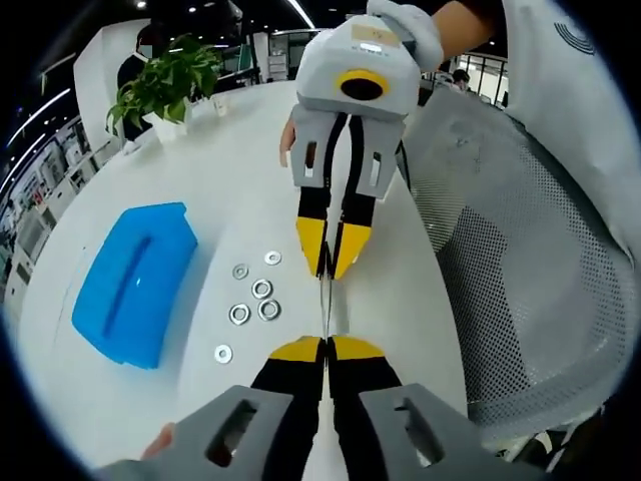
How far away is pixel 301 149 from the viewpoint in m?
0.138

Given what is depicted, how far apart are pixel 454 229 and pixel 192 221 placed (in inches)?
13.07

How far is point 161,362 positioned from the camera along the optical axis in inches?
4.88

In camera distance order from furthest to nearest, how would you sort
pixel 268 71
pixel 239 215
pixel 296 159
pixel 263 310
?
pixel 268 71
pixel 239 215
pixel 263 310
pixel 296 159

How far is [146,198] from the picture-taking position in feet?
0.938

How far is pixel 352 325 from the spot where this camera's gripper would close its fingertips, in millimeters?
47

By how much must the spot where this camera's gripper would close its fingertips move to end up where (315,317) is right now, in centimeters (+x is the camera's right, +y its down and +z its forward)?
(-0.9, 0.2, 4.7)

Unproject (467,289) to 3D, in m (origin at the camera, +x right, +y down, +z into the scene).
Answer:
(0.153, 0.050, 0.182)

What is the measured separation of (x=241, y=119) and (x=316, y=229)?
0.587 m

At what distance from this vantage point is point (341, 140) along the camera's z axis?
0.383 m

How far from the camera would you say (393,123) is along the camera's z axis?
0.423 feet

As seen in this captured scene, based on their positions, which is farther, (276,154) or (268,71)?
(268,71)

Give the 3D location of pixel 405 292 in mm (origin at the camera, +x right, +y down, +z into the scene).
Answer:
(73, 45, 175)

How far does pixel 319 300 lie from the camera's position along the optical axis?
17.2 cm

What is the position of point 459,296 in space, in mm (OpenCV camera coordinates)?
(145, 57, 185)

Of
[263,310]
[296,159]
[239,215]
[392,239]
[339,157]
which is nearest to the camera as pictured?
[296,159]

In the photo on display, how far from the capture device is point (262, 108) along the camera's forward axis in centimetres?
62.2

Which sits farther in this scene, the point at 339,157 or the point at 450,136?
the point at 339,157

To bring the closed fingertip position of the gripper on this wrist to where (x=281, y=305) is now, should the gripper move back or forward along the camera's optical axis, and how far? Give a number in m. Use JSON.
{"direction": "forward", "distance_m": 0.054}

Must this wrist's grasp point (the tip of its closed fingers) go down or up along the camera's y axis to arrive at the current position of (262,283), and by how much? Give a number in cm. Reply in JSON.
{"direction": "up", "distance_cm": 2.2}

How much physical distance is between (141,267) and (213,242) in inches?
4.26

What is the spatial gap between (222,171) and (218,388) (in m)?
0.319

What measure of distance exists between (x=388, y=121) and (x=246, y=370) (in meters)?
0.211

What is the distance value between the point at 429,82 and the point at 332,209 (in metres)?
4.957

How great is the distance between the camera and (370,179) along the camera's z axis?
144 millimetres

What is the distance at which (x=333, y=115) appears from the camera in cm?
12.8

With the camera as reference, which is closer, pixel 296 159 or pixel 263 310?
pixel 296 159
